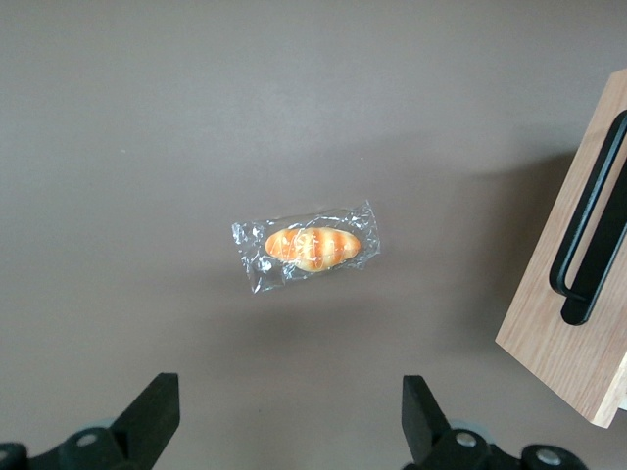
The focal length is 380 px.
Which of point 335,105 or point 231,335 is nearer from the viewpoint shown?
point 335,105

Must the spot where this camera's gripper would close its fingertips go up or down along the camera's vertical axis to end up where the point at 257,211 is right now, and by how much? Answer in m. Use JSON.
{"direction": "up", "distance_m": 0.092}

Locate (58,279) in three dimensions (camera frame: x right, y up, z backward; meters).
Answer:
(-0.349, -0.053, -0.511)

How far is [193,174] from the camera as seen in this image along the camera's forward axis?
50.4 centimetres

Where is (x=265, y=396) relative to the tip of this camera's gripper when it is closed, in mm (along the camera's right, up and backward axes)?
(-62, -177, -394)

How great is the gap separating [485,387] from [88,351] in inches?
23.12

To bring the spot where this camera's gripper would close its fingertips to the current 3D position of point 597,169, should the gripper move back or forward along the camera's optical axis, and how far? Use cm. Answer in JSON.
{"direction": "forward", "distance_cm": 15.3}

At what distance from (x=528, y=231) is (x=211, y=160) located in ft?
1.515

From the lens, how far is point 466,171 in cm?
53.2

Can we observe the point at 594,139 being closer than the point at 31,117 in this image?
Yes

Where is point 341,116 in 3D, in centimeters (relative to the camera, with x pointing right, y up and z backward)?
(3.4, 16.6, -50.7)

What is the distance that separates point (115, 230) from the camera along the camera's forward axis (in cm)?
50.7

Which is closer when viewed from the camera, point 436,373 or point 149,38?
point 149,38

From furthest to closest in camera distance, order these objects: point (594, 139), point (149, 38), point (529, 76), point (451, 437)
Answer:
point (529, 76) → point (149, 38) → point (594, 139) → point (451, 437)

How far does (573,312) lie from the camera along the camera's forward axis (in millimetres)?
322

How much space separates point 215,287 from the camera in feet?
1.730

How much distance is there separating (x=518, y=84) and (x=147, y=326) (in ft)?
2.013

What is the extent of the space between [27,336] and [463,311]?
2.028 feet

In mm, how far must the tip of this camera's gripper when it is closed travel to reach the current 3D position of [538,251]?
335

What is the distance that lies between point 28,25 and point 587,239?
0.656 m

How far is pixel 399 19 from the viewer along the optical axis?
0.493 meters

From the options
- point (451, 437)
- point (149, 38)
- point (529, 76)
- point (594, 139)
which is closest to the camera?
point (451, 437)

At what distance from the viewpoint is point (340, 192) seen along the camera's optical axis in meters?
0.522

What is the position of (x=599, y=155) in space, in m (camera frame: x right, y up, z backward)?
(0.240, 0.072, -0.321)

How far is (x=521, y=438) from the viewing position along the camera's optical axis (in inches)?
23.66

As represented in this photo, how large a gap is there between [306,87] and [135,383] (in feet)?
1.563

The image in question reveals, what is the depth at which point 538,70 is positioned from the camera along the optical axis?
0.516 metres
